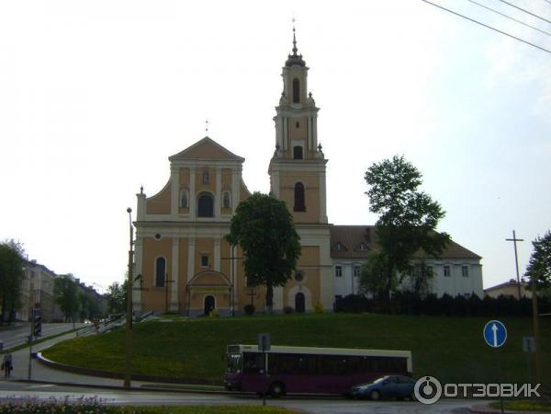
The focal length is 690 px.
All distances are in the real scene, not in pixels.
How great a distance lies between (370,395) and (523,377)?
1543 cm

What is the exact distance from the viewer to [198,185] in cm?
7362

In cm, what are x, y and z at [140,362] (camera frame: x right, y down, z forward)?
(-783, 906, 4012)

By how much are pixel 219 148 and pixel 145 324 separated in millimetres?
27395

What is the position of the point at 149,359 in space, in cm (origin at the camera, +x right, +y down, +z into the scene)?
(-759, 914, 4144)

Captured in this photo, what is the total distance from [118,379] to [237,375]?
325 inches

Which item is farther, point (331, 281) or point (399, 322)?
point (331, 281)

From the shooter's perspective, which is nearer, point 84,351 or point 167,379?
point 167,379

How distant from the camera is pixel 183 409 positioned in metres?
18.5

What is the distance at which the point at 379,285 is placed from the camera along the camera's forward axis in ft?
235

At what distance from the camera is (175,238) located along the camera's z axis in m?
71.8

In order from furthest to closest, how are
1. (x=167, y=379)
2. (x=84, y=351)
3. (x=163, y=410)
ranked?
(x=84, y=351) → (x=167, y=379) → (x=163, y=410)

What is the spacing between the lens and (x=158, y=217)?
2847 inches

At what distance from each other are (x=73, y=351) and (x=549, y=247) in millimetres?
44345

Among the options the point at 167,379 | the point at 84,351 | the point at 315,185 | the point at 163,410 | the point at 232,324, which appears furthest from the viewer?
the point at 315,185

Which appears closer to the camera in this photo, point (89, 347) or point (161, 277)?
point (89, 347)

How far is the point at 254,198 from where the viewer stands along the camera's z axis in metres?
62.8

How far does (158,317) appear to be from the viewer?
61.5 meters

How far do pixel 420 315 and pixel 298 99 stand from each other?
29304 mm

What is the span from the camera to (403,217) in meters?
63.0

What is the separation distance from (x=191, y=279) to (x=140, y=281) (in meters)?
5.05

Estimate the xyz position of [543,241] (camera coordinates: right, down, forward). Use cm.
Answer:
(2576, 331, 6631)

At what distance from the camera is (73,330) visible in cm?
7131
